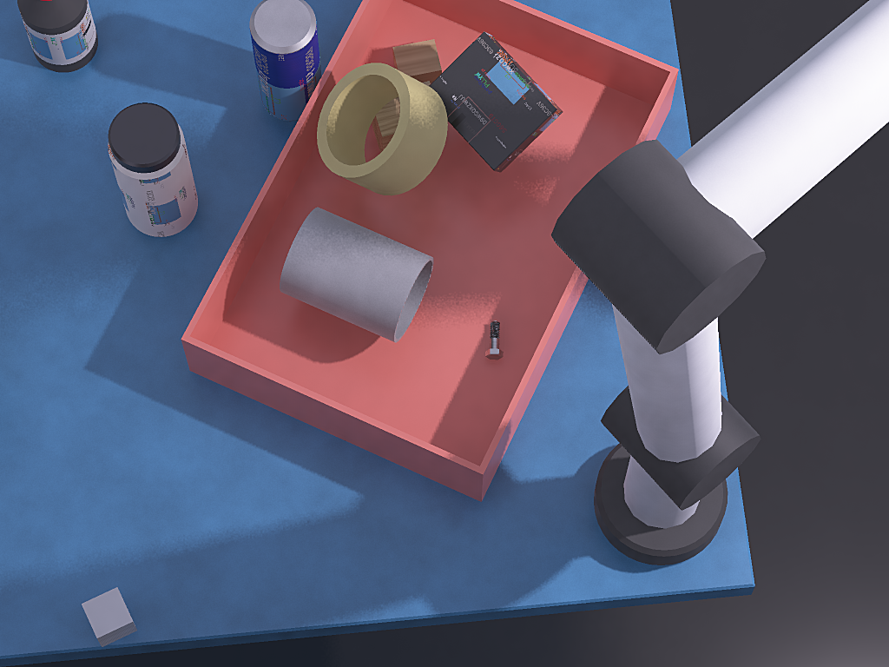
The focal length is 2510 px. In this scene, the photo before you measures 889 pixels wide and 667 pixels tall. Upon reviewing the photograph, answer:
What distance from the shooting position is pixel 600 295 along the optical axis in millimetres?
2053

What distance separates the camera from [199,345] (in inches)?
77.07

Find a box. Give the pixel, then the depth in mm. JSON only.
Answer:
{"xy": [494, 102], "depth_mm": 2014}

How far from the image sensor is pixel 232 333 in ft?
6.685

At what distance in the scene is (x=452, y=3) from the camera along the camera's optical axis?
2106 millimetres

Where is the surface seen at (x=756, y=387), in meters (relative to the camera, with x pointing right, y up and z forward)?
(0.341, -0.059, 2.738)

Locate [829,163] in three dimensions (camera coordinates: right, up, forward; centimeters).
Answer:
(21.2, 9.3, 138.0)

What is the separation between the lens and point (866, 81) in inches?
54.50

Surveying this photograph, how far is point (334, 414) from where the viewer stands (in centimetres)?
195.7

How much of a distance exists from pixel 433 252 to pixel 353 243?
0.392ft

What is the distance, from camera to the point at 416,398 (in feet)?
6.625

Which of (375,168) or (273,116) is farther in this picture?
(273,116)

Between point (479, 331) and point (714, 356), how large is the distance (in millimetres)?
511

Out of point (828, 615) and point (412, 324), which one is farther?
point (828, 615)

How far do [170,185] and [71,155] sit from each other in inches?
6.07

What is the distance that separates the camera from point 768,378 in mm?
2742

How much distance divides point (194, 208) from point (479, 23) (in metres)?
0.290

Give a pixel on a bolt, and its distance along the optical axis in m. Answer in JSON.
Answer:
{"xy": [494, 342], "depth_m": 2.025}
